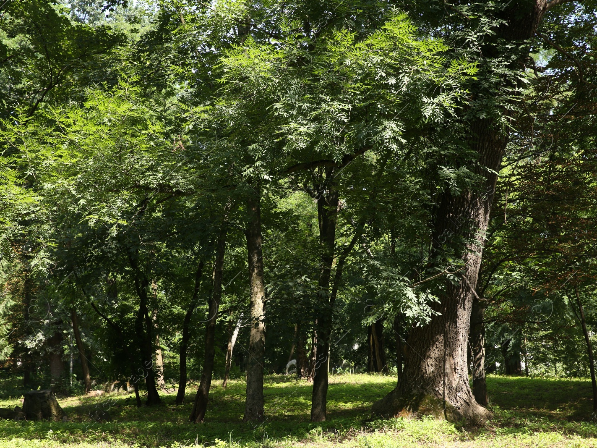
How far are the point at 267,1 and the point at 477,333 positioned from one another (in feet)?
27.8

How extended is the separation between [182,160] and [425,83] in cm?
442

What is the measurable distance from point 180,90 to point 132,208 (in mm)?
7608

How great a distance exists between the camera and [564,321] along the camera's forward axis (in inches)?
566

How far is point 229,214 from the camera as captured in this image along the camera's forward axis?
9.24m

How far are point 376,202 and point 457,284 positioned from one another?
1890mm

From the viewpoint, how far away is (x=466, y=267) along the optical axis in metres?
7.68

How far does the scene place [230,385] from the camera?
1800 cm

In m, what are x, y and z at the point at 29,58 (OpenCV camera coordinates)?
(-7.09, -4.37, 12.44)

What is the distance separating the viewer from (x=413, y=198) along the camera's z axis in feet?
27.4

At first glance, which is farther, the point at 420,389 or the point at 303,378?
the point at 303,378

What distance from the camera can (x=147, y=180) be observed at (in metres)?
7.97

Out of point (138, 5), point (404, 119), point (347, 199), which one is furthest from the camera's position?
point (138, 5)

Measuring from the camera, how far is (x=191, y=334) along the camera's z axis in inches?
539

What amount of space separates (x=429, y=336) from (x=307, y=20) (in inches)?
256

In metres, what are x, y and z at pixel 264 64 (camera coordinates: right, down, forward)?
(-0.52, -2.45, 7.33)

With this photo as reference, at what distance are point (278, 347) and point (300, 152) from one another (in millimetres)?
16898

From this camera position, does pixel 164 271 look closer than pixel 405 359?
No

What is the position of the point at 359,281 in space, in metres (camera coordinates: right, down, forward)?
(1.92, 1.82, 15.16)

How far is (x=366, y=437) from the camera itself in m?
6.41

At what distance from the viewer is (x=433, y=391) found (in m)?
7.57

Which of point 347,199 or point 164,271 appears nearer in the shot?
point 347,199

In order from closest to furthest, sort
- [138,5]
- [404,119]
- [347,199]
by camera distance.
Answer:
[404,119]
[347,199]
[138,5]
